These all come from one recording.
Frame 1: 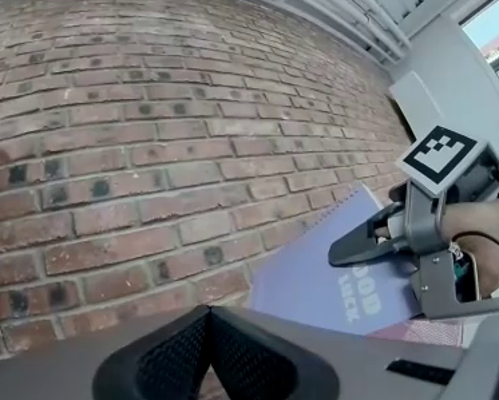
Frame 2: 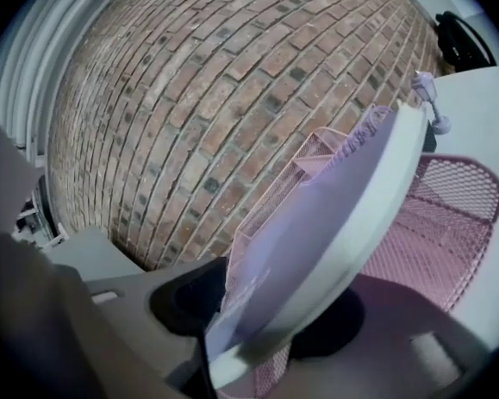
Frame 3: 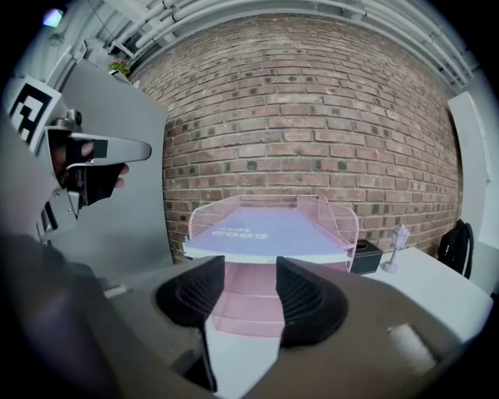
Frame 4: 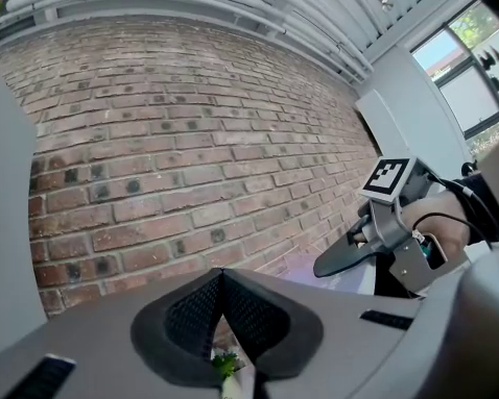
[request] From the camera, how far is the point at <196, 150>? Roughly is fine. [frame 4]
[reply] 435 mm.
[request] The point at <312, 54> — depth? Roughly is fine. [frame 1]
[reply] 985 mm.
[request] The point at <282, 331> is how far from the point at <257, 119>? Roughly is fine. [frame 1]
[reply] 569 mm.
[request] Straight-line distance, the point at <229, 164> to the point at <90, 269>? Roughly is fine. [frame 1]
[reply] 361 mm.
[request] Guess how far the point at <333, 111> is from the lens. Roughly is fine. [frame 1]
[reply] 835 mm.
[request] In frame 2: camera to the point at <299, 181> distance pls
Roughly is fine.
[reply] 313 mm.
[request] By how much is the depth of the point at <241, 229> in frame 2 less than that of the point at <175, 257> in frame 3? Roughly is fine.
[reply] 260 mm.
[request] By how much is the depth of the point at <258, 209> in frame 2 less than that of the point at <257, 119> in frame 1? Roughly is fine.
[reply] 219 mm.
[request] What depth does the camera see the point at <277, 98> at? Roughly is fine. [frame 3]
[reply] 404 mm.
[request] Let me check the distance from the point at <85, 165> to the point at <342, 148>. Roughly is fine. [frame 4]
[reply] 1257 mm.
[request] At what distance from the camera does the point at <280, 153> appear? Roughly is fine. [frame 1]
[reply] 569 mm.
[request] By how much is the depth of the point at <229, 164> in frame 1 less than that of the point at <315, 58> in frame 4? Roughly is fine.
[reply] 935 mm.
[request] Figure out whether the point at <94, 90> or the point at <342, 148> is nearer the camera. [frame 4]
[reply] The point at <94, 90>.
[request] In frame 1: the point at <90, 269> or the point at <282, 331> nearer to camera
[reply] The point at <282, 331>.
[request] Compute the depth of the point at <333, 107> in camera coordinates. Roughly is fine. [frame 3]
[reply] 357 mm.
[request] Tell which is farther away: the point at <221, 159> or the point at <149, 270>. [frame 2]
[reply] The point at <149, 270>.
